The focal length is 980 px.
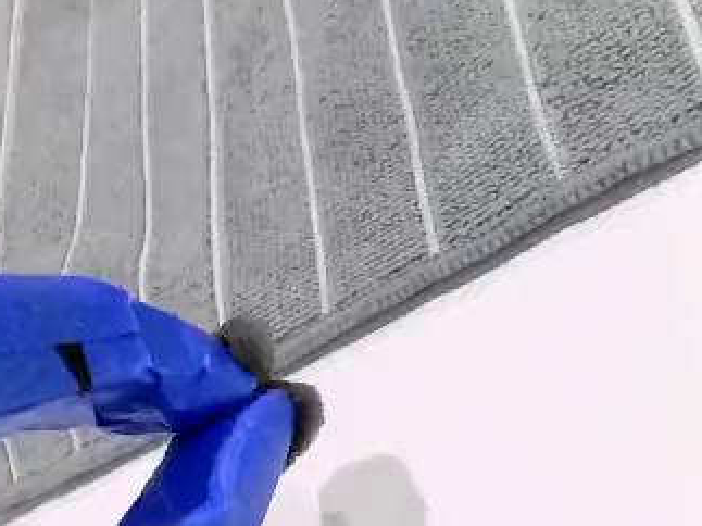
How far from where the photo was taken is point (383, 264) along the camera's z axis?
0.16m

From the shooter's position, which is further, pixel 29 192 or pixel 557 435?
pixel 29 192

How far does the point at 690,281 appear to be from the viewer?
0.404 feet

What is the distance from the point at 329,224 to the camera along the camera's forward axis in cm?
17.2

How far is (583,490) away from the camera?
0.12m

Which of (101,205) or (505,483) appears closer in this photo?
(505,483)

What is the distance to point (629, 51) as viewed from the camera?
13.8cm

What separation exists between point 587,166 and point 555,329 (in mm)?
23

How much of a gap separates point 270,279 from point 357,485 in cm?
4.4

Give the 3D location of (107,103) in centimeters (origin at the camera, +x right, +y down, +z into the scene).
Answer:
(-6.0, -3.9, 24.4)

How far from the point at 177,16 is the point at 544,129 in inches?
4.70

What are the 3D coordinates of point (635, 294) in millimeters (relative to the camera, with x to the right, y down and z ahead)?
(37, 4, 128)

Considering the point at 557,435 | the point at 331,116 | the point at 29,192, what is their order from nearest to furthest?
1. the point at 557,435
2. the point at 331,116
3. the point at 29,192

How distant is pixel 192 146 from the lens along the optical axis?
211 mm

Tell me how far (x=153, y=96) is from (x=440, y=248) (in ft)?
0.34

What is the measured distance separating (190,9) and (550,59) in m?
0.11

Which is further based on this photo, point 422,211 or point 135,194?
point 135,194

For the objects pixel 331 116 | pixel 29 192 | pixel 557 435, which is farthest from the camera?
pixel 29 192

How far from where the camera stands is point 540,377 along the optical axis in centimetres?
13.4

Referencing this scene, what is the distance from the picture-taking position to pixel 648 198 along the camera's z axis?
12.9 cm

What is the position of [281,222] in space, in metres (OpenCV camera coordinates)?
(-0.013, -0.007, 0.181)

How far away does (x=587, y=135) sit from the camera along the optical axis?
139 millimetres

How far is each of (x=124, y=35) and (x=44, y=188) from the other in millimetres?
44
